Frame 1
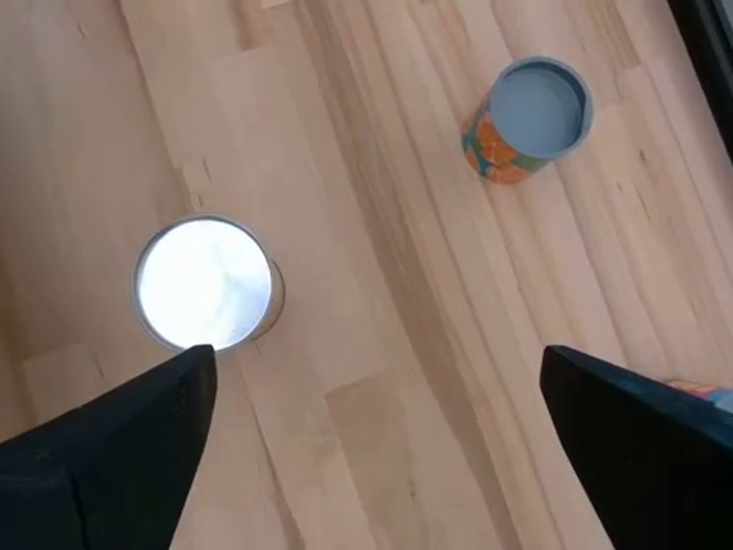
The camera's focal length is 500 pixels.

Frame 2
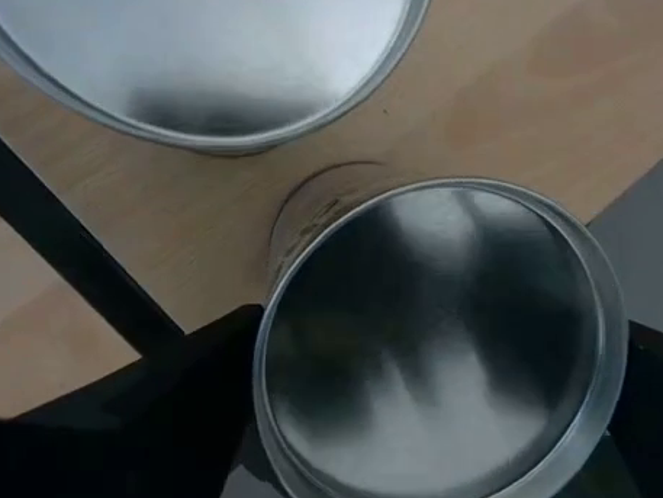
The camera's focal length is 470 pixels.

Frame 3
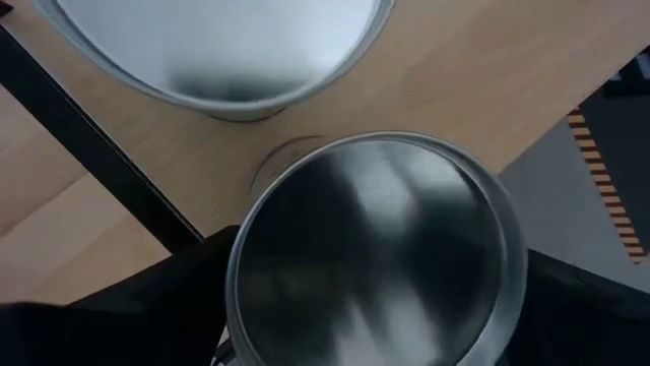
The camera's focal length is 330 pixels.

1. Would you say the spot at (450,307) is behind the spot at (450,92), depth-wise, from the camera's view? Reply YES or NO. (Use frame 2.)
NO
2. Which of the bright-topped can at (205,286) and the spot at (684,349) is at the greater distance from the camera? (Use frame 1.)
the spot at (684,349)
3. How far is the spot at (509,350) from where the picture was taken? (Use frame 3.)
8.4 cm
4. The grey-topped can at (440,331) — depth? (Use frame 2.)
9.7 cm
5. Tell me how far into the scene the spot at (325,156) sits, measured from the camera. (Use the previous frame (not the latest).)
17.7 cm
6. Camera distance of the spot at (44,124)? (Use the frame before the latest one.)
15.9 cm
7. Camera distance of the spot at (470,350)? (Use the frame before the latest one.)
9.7 cm
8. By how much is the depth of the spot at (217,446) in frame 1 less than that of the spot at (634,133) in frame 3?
109.2 cm
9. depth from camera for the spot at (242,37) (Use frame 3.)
6.6 cm
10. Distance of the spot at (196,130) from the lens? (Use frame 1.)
33.9 cm
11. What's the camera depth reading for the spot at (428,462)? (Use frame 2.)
9.7 cm
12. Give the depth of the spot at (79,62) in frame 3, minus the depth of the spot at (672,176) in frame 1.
-23.9 cm
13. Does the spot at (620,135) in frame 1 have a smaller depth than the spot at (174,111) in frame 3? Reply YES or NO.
NO
